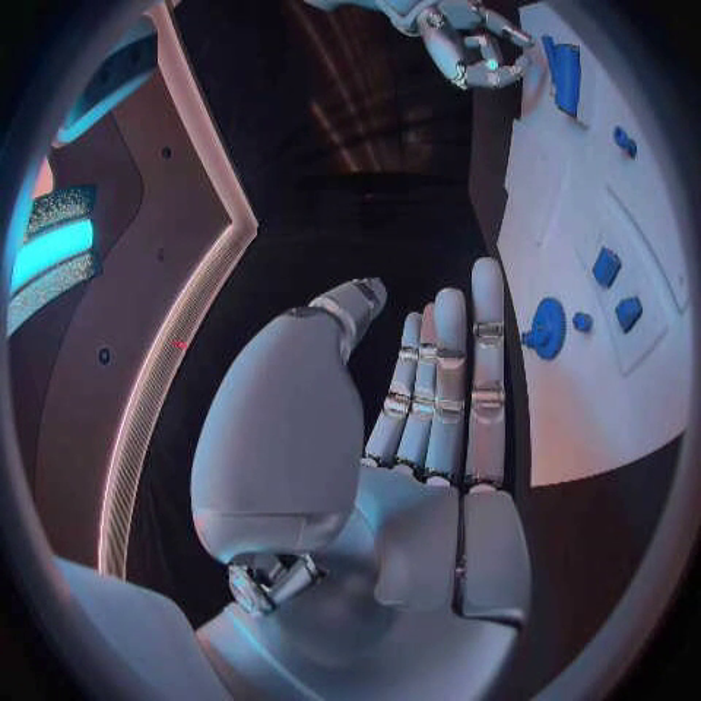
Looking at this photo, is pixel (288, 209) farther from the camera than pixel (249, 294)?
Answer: Yep.
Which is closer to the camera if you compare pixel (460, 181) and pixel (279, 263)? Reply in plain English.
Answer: Pixel (460, 181) is closer.
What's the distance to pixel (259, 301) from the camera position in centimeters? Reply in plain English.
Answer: 103 cm.
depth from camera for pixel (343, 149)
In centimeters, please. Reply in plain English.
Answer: Approximately 90 cm.
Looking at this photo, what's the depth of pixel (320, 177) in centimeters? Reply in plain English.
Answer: 107 cm or so.
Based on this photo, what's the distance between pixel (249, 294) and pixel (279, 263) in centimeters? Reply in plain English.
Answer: Around 24 cm.
